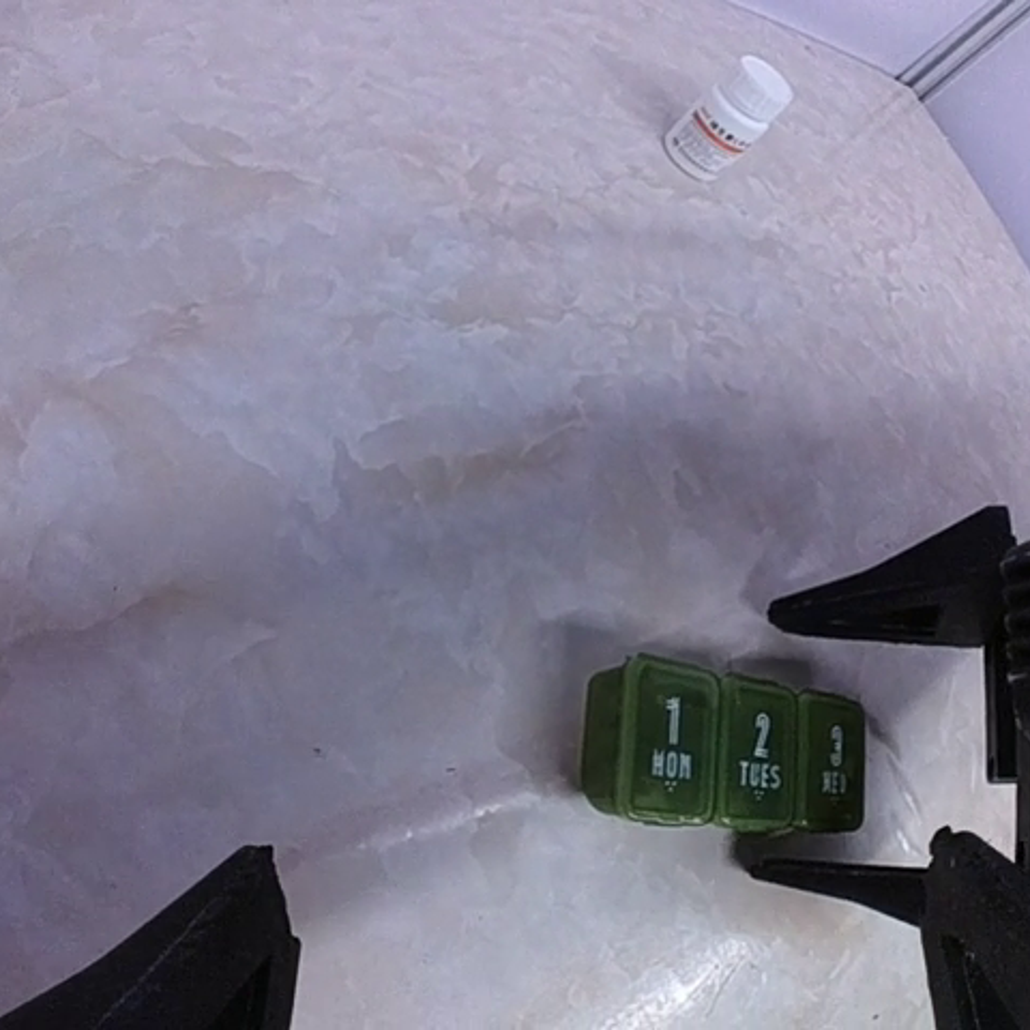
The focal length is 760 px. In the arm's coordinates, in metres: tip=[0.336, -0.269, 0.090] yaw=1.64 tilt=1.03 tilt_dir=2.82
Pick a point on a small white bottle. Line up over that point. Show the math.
Small white bottle: pixel (734, 112)
Spot straight below the gripper: (416, 878)
Error right in the image ≈ 0.096 m
Error up in the image ≈ 0.289 m
Image right, in the arm's axes = (cos(yaw), sin(yaw)) = (cos(1.64), sin(1.64)) = (-0.069, 0.998)
Image up, in the arm's axes = (-sin(yaw), cos(yaw)) = (-0.998, -0.069)
Move = error right * image right + error up * image up = 0.096 * (-0.069, 0.998) + 0.289 * (-0.998, -0.069) = (-0.295, 0.076) m
New position = tip + move = (0.336, -0.269) + (-0.295, 0.076) = (0.041, -0.193) m
Length of the move = sqrt((-0.295)^2 + 0.076^2) = 0.305 m
Lined up before the move (within 0.02 m)? 0.305 >= 0.02, so no
